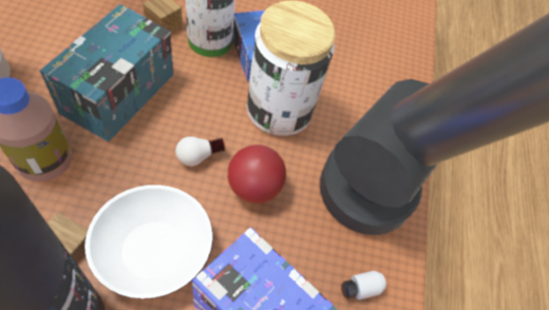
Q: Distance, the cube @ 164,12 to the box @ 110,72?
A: Roughly 149 mm in a straight line.
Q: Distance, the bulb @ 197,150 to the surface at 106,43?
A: Roughly 146 mm in a straight line.
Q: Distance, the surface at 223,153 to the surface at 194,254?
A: Roughly 131 mm in a straight line.
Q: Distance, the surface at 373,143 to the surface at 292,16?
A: Roughly 164 mm in a straight line.
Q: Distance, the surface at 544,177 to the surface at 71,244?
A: Roughly 1351 mm in a straight line.
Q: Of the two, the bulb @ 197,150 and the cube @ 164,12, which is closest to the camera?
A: Looks like the bulb.
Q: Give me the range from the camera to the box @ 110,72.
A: The box @ 110,72 sits about 505 mm away.
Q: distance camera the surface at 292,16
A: Around 486 mm.
